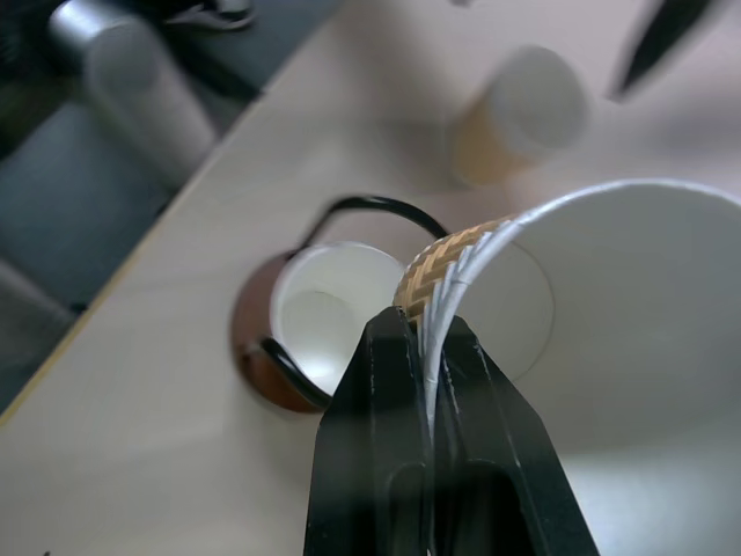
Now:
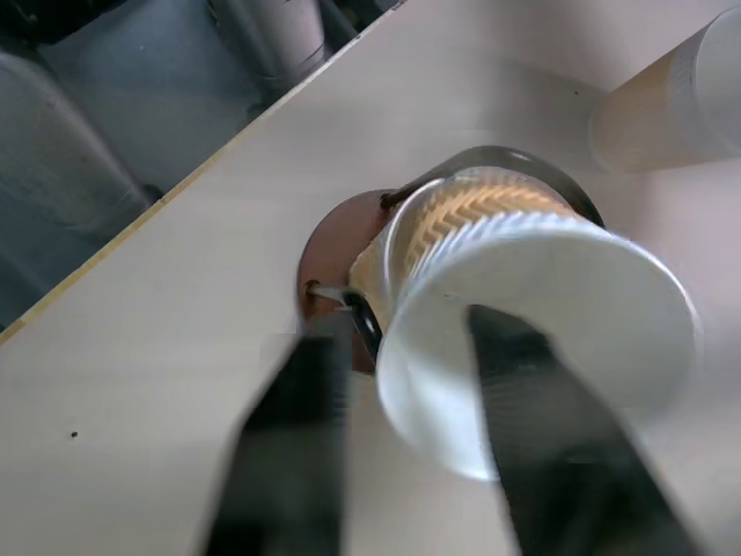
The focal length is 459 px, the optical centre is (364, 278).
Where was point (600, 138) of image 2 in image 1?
[456, 163]
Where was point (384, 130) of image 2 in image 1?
[276, 200]
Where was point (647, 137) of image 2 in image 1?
[486, 154]
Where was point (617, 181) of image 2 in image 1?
[482, 193]
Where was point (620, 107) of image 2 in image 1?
[460, 136]
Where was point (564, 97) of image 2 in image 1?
[419, 138]
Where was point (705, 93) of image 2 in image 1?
[510, 114]
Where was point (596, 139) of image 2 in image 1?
[454, 164]
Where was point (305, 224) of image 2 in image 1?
[227, 297]
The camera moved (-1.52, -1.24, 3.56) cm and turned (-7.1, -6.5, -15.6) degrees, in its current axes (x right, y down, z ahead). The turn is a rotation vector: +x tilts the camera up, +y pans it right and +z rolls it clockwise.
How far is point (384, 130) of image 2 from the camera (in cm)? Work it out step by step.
Same point in image 1: (276, 200)
Lens distortion: small
Without the rotation = (276, 200) rotated by (7.1, 6.5, 15.6) degrees = (359, 128)
Disparity in x = 359 - 384 = -25 px
Pixels from centre = 359 - 364 = -5 px
Depth = (focal length * move right - pixels from centre * move ahead) / disparity = (459 * (-1.52) - (-5) * 3.56) / (-25) = (-697.68 - (-17.8)) / (-25) = -679.88 / (-25) = 27.2 cm
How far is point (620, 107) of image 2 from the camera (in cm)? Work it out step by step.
Same point in image 1: (460, 136)
Lens distortion: small
Without the rotation = (460, 136) rotated by (7.1, 6.5, 15.6) degrees = (567, 107)
Disparity in x = 567 - 620 = -53 px
Pixels from centre = 567 - 364 = 203 px
Depth = (focal length * move right - pixels from centre * move ahead) / disparity = (459 * (-1.52) - 203 * 3.56) / (-53) = (-697.68 - 722.68) / (-53) = -1420.36 / (-53) = 26.8 cm
